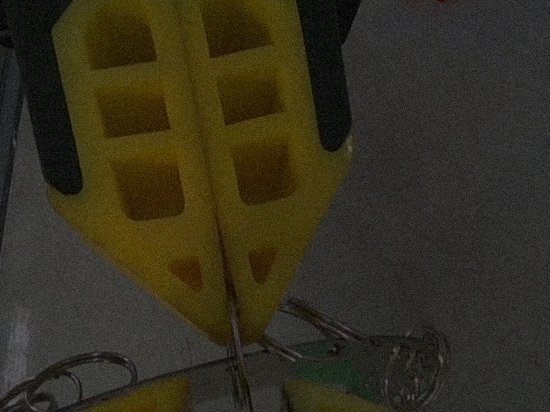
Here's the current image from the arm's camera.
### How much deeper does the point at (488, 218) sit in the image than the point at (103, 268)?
about 4.2cm

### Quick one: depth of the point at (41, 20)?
about 7.6cm

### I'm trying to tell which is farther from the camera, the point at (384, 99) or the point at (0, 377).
the point at (384, 99)

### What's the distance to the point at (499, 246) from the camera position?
about 28.8cm

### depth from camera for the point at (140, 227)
about 8.0cm

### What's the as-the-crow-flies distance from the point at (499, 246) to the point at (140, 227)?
about 25.2cm

